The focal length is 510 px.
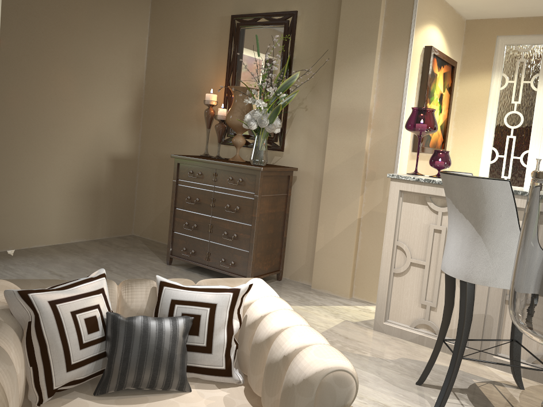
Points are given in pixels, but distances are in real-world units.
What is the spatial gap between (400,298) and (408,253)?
257 millimetres

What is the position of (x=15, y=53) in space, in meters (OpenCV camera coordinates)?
(-1.79, -1.05, 3.53)

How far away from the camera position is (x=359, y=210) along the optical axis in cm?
331

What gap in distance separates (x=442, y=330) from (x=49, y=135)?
310cm

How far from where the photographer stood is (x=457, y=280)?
2.61m

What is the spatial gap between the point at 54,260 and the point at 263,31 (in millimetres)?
2221

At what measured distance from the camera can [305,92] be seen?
353 cm

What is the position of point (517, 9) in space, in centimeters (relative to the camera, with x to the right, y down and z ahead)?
(174, -137, 351)

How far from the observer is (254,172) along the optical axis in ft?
10.7

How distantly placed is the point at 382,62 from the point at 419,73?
0.27 m

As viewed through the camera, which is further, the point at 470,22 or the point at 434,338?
the point at 470,22

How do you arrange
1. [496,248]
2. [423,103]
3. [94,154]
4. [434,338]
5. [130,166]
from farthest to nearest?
1. [130,166]
2. [94,154]
3. [423,103]
4. [434,338]
5. [496,248]

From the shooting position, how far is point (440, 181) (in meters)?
2.58

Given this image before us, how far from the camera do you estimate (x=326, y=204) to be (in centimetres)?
342

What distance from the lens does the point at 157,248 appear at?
4253mm

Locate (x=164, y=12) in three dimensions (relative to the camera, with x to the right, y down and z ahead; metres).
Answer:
(-0.92, -1.63, 4.30)

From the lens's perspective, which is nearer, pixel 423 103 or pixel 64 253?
pixel 423 103

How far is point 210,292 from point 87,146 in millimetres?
3094

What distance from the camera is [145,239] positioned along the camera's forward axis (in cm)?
452

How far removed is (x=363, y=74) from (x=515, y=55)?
4.51 ft

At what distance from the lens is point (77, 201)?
13.5 feet

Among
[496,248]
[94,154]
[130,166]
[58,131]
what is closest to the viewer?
[496,248]

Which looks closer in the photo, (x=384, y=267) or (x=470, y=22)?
(x=384, y=267)
